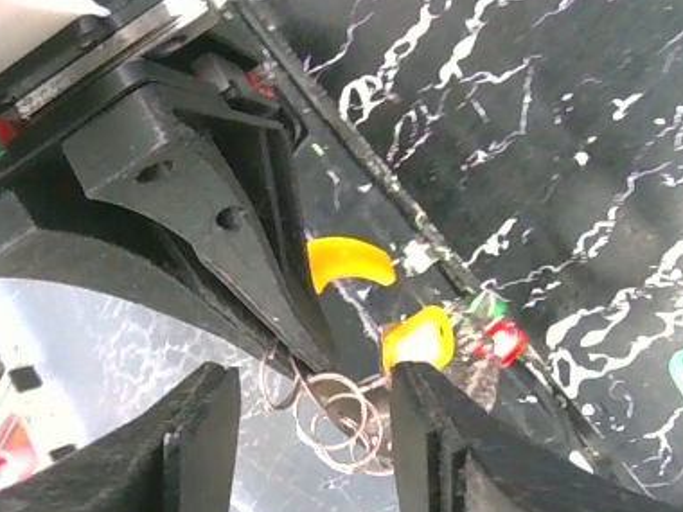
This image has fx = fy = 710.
How distant is the spot at (504, 405) from the spot at (552, 304) in inches? Just the number. 3
what depth is the spot at (243, 482) at
In inches, please. Just the number. 24
Verify: the spot at (552, 304) has smaller depth from the camera than the spot at (162, 223). (yes/no) No.
Which object has the greater depth, the spot at (90, 33) or the spot at (516, 176)? spot at (516, 176)
distance from camera to the spot at (504, 405) in inches? Just the number. 17
Estimate how far from the lens the spot at (518, 415) is. In inches, please. Just the number. 17
How long would a straight line from the spot at (243, 482) to the spot at (90, 33) be in inches? Just the number. 21
